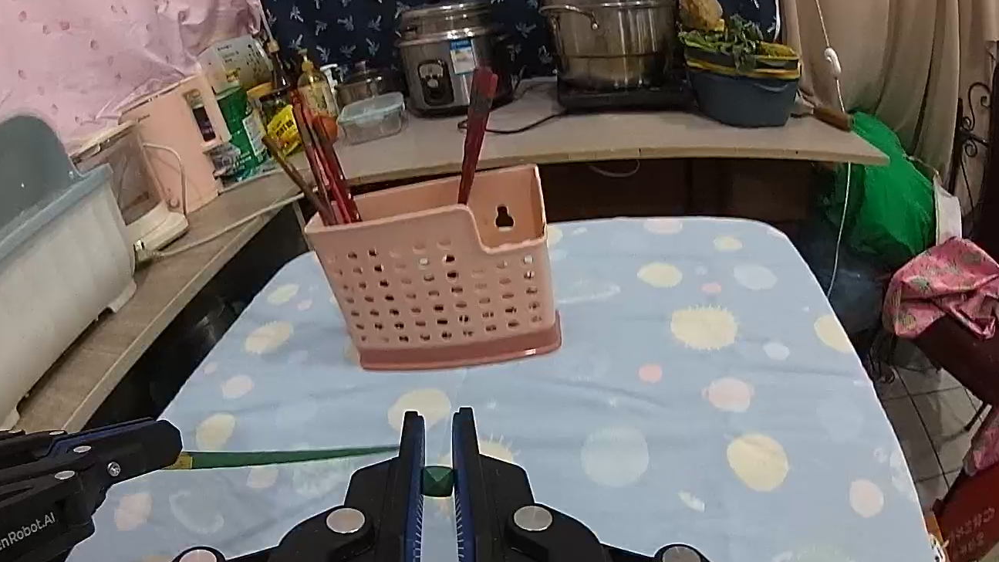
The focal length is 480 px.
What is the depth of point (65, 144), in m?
0.645
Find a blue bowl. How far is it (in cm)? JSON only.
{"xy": [739, 101], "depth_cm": 66.0}
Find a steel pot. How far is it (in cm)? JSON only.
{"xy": [447, 42], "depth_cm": 90.7}
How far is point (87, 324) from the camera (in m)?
0.491
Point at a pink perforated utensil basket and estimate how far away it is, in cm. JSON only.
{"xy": [435, 282], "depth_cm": 37.2}
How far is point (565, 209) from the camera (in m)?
0.867
